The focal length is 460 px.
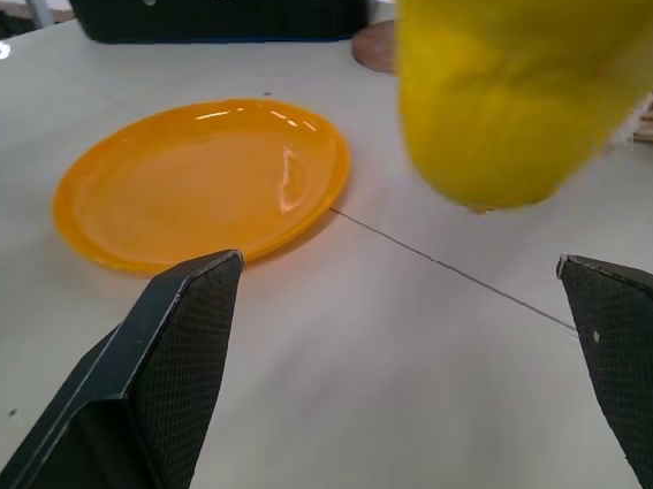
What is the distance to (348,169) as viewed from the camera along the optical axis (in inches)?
12.26

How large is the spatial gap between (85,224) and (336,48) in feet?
1.182

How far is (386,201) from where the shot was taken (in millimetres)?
310

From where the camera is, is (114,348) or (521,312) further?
(521,312)

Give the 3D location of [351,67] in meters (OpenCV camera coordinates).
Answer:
(0.028, -0.193, 0.492)

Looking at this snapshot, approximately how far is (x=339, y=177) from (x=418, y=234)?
6.6cm

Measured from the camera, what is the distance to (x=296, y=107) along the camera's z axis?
0.375 metres

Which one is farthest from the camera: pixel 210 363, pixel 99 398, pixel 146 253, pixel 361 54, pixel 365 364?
pixel 361 54

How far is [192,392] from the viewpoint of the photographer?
0.074m

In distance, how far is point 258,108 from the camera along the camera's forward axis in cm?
38.4

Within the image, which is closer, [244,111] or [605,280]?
[605,280]

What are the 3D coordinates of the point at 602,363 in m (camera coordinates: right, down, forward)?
(0.053, 0.023, 0.085)

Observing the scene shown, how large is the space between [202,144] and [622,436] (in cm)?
35.3

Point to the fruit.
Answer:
[522,81]

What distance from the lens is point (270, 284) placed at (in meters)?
0.260

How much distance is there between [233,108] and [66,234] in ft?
0.560

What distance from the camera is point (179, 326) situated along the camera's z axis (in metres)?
0.070

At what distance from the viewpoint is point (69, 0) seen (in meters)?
0.567
